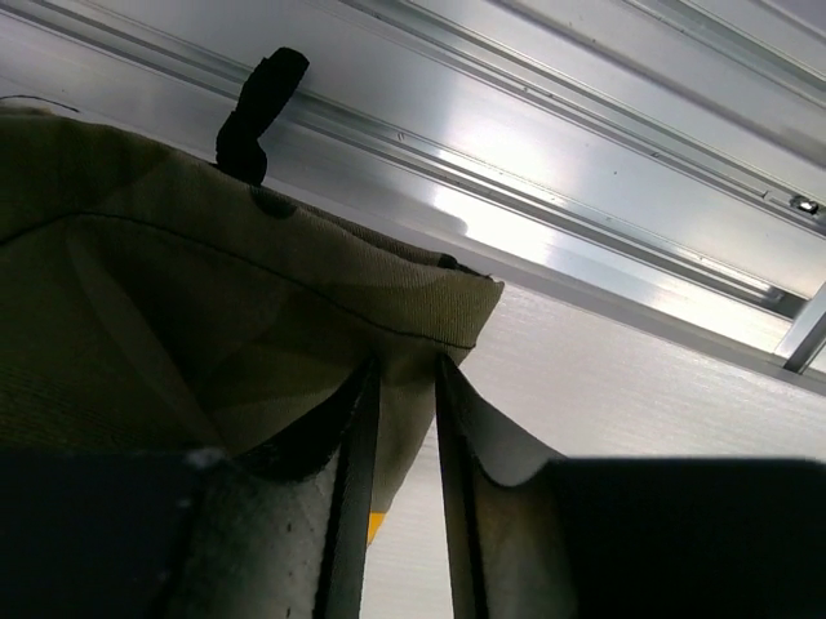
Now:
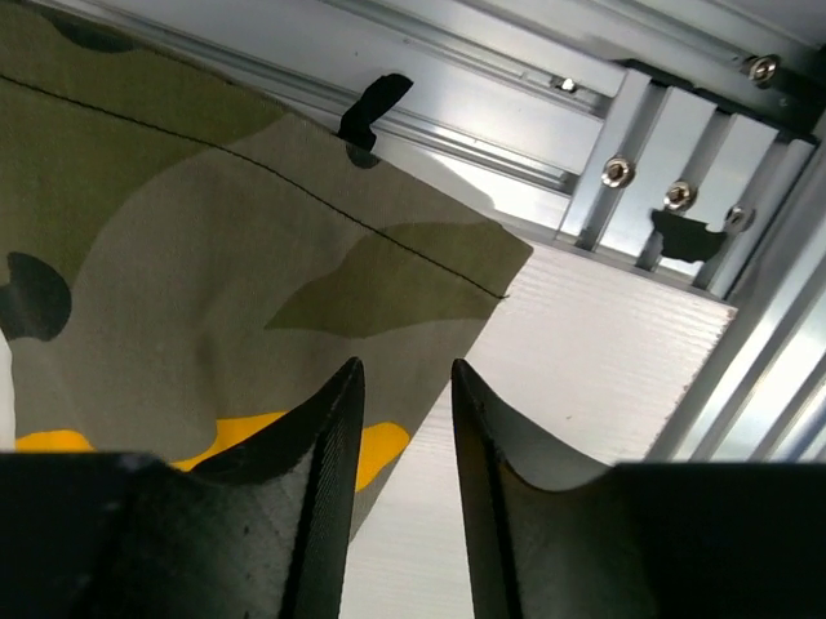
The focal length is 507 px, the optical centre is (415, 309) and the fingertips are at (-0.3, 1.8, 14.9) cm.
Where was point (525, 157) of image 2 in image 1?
[760, 282]
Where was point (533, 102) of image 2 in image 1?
[774, 223]
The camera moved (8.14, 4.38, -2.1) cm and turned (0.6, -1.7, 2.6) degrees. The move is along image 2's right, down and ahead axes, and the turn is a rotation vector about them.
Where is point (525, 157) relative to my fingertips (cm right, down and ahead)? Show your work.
In image 1: (760, 282)
Lens distortion: small
With the camera's turn undone = (760, 282) rotated by (-0.6, 1.7, -2.6) degrees = (781, 271)
Parallax in x = 781 − 525 = 256 px
Pixels from centre = 781 − 415 = 366 px
Depth = (focal length × move right − pixels from centre × move ahead) ÷ parallax = (507 × 8.14 − 366 × (-2.1)) ÷ 256 = (4126.98 − (-768.6)) ÷ 256 = 4895.58 ÷ 256 = 19.1 cm
Right of the camera = (x − centre x) × depth ÷ focal length = (525 − 415) × 19.1 ÷ 507 = 4.1 cm
Down from the camera = (y − centre y) × depth ÷ focal length = (157 − 309) × 19.1 ÷ 507 = -5.7 cm
Offset = (right, down, depth) − fingertips = (4.1, -5.7, 19.1) − (-0.3, 1.8, 14.9) = (4.4, -7.5, 4.2) cm
Would the fingertips close on that exact spot? no
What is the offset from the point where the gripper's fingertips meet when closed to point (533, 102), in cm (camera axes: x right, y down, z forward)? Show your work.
In image 1: (774, 223)
Lens distortion: small
With the camera's turn undone = (774, 223) rotated by (-0.6, 1.7, -2.6) degrees = (792, 210)
Parallax in x = 792 − 533 = 259 px
Pixels from centre = 792 − 415 = 377 px
Depth = (focal length × move right − pixels from centre × move ahead) ÷ parallax = (507 × 8.14 − 377 × (-2.1)) ÷ 259 = (4126.98 − (-791.7)) ÷ 259 = 4918.68 ÷ 259 = 19.0 cm
Right of the camera = (x − centre x) × depth ÷ focal length = (533 − 415) × 19.0 ÷ 507 = 4.4 cm
Down from the camera = (y − centre y) × depth ÷ focal length = (102 − 309) × 19.0 ÷ 507 = -7.8 cm
Offset = (right, down, depth) − fingertips = (4.4, -7.8, 19.0) − (-0.3, 1.8, 14.9) = (4.7, -9.6, 4.1) cm
Would the fingertips close on that exact spot? no
